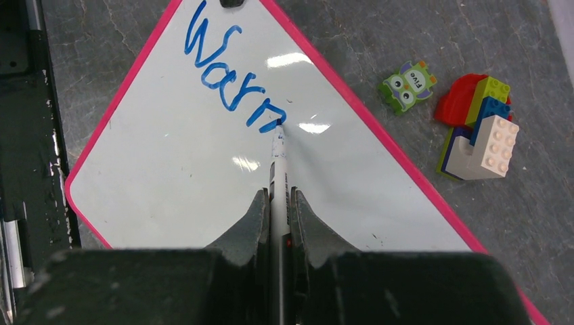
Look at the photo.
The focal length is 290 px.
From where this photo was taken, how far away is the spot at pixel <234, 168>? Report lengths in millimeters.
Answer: About 207 millimeters.
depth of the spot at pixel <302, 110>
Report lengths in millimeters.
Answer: Roughly 176 millimeters.
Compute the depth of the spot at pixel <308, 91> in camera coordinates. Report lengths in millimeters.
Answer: Estimated at 171 millimeters.
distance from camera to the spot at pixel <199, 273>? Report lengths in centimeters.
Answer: It's 3 centimeters away.
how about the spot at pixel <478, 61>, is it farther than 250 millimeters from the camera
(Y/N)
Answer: Y
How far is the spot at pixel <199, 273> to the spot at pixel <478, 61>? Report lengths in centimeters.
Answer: Around 51 centimeters.
